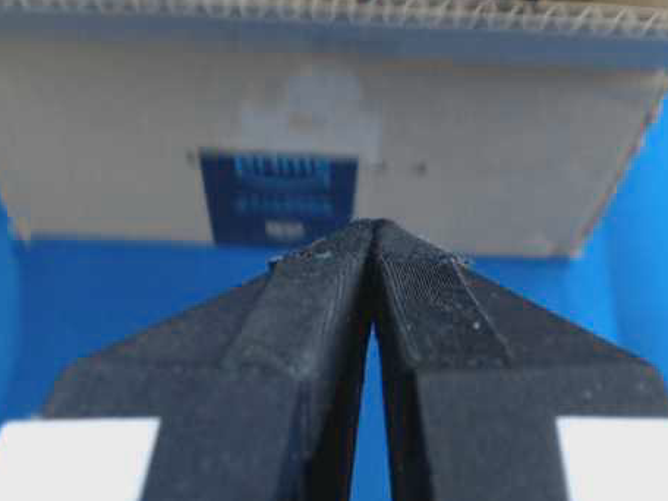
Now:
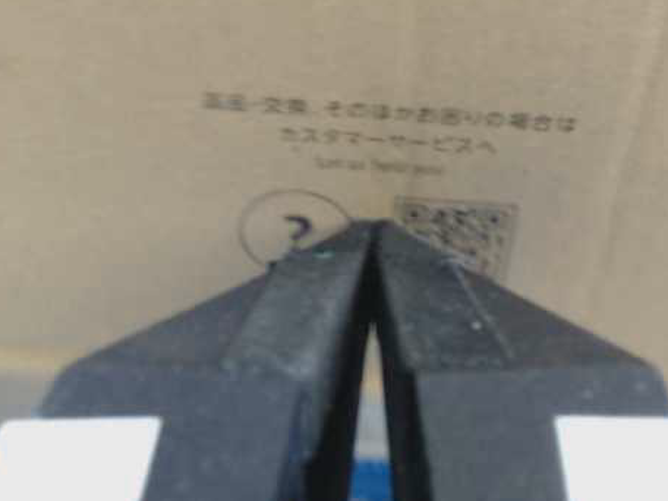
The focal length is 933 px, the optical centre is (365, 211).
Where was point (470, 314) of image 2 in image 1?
on the gripper
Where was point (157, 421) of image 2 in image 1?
on the gripper
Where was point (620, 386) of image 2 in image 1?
on the gripper
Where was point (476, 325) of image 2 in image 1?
on the gripper
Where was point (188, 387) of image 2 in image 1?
on the gripper
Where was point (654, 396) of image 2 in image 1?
on the gripper
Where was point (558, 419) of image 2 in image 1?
on the gripper
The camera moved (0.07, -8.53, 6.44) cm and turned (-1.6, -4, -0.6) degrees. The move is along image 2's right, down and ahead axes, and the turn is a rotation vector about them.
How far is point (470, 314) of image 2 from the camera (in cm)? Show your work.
In image 1: it moves with the camera, so can't triangulate
Depth ≈ 9.8 cm
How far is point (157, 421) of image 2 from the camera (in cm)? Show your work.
In image 1: it moves with the camera, so can't triangulate
Depth ≈ 7.2 cm
